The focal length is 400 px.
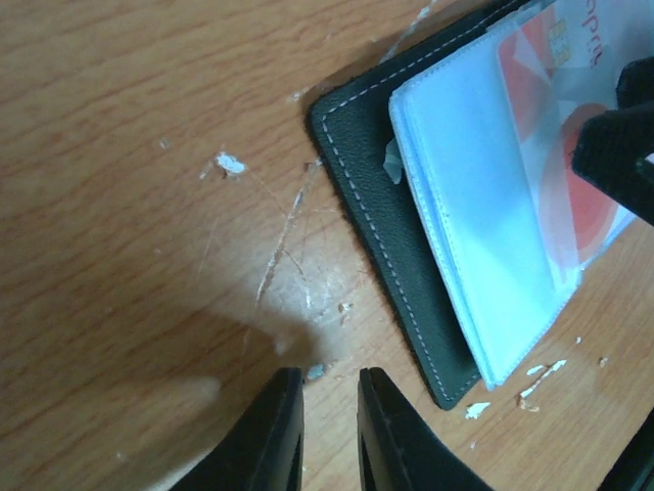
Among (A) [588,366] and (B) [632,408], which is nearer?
(A) [588,366]

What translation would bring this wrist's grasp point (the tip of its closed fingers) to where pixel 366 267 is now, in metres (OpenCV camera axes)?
(0.010, -0.029, 0.010)

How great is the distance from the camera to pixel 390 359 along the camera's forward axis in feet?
0.380

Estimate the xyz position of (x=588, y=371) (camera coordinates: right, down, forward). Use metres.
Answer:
(0.124, 0.059, 0.186)

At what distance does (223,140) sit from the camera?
0.080 m

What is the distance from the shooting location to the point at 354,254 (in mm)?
102

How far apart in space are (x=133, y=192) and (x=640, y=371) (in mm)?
268

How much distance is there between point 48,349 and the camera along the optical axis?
0.071m

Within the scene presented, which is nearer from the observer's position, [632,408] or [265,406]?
[265,406]

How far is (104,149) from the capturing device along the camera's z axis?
0.229ft

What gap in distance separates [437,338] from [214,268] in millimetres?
70

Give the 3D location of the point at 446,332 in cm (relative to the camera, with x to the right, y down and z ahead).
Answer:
(3.7, 2.6, 12.0)

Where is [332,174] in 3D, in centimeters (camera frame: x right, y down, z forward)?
(0.2, -1.7, 9.2)

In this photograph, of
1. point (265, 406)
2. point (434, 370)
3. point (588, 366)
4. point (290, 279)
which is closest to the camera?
point (265, 406)

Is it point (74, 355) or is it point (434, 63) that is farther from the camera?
point (434, 63)

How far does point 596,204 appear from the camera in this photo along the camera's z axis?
13.7 centimetres

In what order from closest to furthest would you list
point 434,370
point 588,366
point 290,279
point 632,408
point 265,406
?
point 265,406, point 290,279, point 434,370, point 588,366, point 632,408

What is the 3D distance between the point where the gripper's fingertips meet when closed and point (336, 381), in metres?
0.012

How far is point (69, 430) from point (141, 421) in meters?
0.013

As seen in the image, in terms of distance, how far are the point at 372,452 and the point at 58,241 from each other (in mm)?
68

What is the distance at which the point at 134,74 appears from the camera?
0.070m

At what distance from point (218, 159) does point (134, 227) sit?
21 mm

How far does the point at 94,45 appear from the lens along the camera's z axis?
6.6 centimetres

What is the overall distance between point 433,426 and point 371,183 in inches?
3.40

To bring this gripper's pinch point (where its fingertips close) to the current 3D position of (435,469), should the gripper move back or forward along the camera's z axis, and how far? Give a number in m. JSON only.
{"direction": "back", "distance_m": 0.042}

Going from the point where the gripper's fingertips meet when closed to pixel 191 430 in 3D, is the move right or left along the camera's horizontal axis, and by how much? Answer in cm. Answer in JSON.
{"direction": "left", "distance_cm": 3.1}

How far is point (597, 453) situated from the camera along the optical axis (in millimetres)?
208
